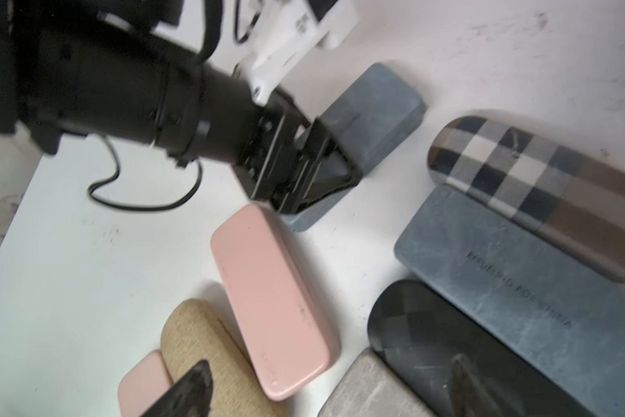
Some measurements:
the black case at pixel (419, 330) side-to-side offset: right by 2.6 in
fingertip distance (the grey case at pixel (615, 352)): 7.1 in
